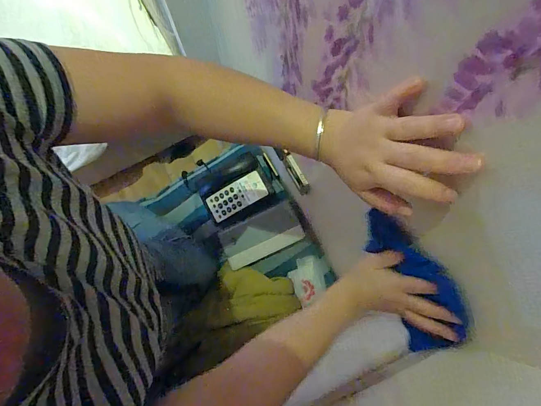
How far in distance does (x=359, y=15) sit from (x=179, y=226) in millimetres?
817

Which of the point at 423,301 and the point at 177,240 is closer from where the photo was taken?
the point at 423,301

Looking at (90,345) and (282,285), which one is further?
(282,285)

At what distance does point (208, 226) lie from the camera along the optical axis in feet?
3.225

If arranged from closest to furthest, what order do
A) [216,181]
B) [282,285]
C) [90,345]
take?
[90,345] → [282,285] → [216,181]

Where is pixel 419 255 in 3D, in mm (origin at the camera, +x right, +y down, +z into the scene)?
(177, 62, 389)

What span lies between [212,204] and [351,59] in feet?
2.370

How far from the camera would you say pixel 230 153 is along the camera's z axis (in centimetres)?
103.7

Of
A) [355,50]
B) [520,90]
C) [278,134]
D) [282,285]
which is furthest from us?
[282,285]

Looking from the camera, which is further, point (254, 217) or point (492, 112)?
point (254, 217)

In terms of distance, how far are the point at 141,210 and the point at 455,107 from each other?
0.936 meters

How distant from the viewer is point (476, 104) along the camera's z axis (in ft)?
0.710

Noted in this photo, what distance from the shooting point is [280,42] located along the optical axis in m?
0.471

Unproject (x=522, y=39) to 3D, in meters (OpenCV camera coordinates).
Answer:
(0.131, -0.084, 0.170)

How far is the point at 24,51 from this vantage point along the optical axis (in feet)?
0.895

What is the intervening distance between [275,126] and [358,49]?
4.57 inches

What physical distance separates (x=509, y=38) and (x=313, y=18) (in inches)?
8.98

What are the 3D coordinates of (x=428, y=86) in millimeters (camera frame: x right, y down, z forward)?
(117, -86, 243)

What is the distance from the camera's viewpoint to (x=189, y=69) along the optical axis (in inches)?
14.06

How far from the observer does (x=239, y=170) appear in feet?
3.236

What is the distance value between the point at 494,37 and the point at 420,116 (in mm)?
82

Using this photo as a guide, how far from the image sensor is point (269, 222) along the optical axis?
969 millimetres

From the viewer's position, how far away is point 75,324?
248 mm
